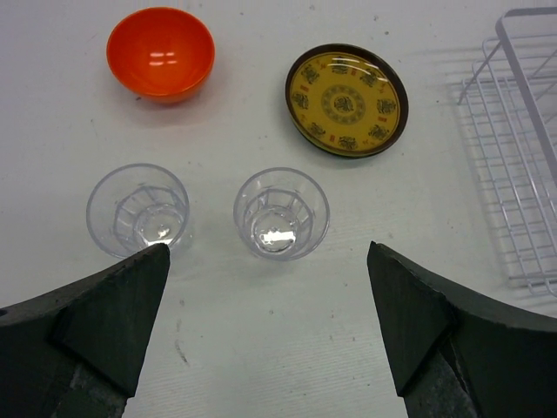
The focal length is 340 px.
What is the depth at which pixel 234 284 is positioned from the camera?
358 mm

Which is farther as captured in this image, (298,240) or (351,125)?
(351,125)

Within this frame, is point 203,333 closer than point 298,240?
Yes

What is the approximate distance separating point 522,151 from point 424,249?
0.200 m

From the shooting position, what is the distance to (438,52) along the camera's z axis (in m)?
0.466

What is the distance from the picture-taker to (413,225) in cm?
39.6

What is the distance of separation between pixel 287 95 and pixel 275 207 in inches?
5.09

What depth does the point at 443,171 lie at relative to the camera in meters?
0.419

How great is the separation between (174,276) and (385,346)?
27.4 cm

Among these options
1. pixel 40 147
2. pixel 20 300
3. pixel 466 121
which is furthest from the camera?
pixel 466 121

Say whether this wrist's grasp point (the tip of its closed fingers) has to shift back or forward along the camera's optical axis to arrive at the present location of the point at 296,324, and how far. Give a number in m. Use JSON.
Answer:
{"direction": "forward", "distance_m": 0.206}

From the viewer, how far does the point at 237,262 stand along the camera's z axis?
0.364m

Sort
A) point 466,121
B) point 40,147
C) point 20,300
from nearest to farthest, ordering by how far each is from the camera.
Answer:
1. point 20,300
2. point 40,147
3. point 466,121

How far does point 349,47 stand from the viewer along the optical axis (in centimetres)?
42.2

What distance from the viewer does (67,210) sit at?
1.182 ft

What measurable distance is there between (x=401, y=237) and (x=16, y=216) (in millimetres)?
420

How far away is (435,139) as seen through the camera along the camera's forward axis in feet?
1.408

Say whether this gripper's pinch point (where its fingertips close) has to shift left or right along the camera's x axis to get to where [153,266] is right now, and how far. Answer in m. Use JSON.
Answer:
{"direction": "left", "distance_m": 0.044}

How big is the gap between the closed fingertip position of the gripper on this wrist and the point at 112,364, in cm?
6.7

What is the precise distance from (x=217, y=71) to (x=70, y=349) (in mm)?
399

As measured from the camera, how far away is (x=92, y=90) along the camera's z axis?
15.70 inches

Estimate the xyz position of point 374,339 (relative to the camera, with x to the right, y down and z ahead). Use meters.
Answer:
(0.096, 0.135, 0.358)

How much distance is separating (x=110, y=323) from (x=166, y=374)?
26.8 centimetres

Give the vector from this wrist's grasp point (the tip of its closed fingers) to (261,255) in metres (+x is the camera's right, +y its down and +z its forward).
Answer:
(-0.015, 0.022, 0.210)

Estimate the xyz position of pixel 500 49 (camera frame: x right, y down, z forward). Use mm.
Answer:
(311, -233, 481)

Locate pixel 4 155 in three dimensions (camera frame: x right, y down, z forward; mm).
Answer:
(-307, -62, 369)
